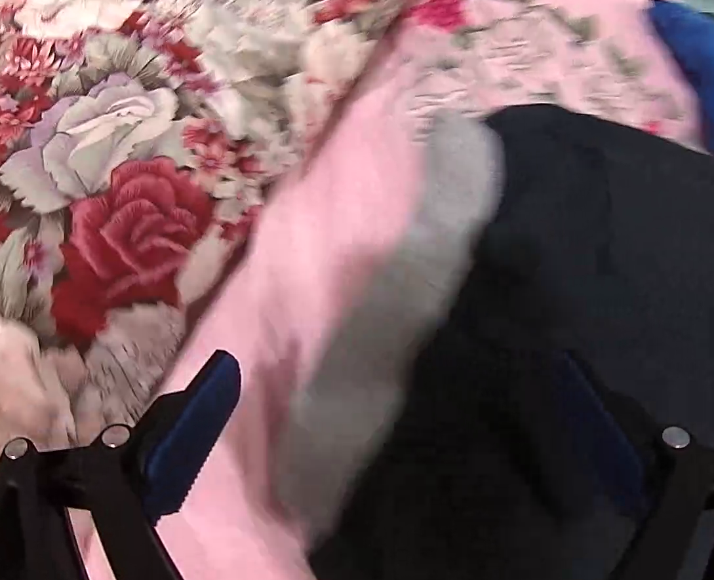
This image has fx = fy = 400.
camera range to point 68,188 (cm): 11
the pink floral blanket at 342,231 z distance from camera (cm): 20
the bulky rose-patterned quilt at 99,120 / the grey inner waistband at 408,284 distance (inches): 5
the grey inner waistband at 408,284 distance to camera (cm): 16
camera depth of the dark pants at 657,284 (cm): 16
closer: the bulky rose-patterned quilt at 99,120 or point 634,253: bulky rose-patterned quilt at 99,120
